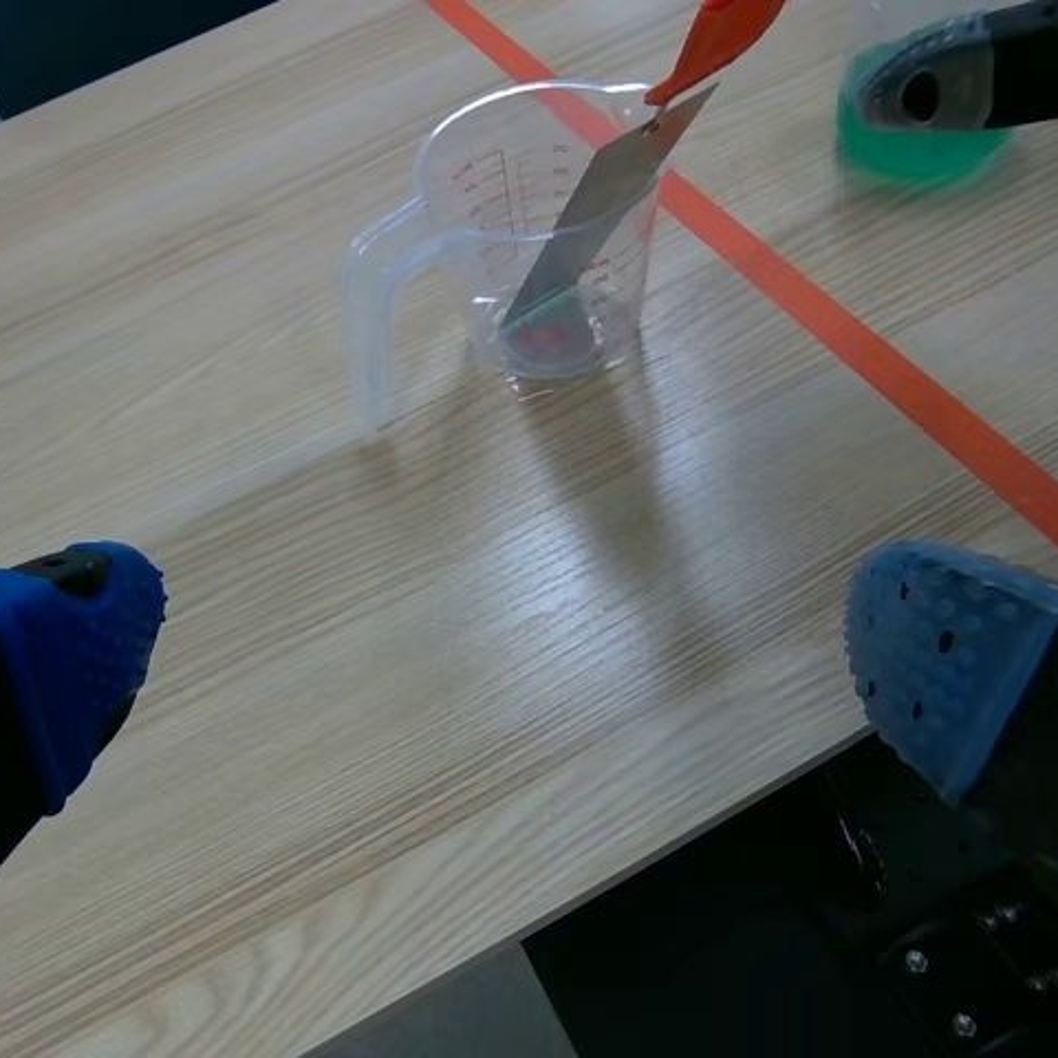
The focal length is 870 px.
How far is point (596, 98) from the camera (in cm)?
32.7
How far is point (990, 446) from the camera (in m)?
0.312
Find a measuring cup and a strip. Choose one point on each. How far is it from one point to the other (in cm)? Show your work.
Measuring cup: pixel (501, 166), depth: about 35.2 cm
Strip: pixel (962, 430), depth: about 31.7 cm
Gap in the image plane: about 20.2 cm
Depth gap = 35.2 - 31.7 = 3.5 cm
Total distance = sqrt(gap in the image plane^2 + depth gap^2) = sqrt(20.2^2 + 3.5^2) = 20.5 cm
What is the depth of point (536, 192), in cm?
36.2
